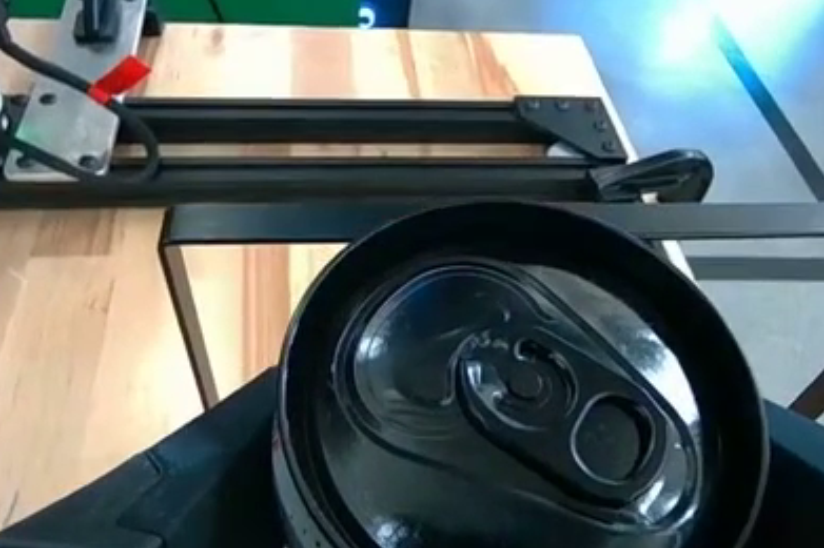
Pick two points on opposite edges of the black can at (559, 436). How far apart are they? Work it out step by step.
True size ≈ 5.7 cm
Edges: (277, 436), (766, 436)
Size in the image = 766 - 277 = 489 px
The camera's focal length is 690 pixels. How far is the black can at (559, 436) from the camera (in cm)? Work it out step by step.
Distance from the camera = focal length * true size / size in the image = 690 * 5.7 / 489 = 8.0 cm
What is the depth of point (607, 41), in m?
2.21
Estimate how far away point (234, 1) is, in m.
1.28
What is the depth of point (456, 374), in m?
0.08
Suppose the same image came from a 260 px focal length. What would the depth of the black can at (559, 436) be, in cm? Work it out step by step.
Distance from the camera = focal length * true size / size in the image = 260 * 5.7 / 489 = 3.0 cm
